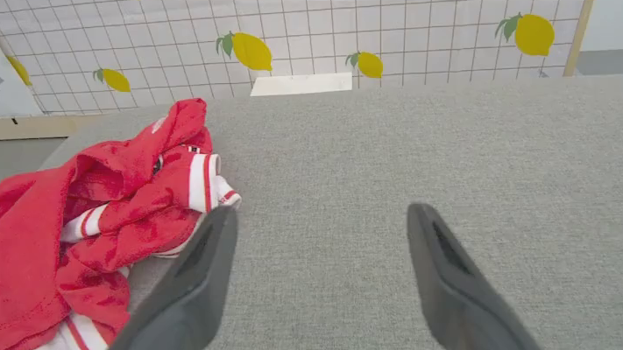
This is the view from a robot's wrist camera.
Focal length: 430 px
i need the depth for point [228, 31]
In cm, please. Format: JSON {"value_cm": 93.3}
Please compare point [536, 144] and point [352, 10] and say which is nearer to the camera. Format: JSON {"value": "point [536, 144]"}
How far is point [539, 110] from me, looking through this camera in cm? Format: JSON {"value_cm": 37.9}
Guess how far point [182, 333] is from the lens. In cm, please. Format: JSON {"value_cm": 7.5}
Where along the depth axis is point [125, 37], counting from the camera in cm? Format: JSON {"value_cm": 95.7}
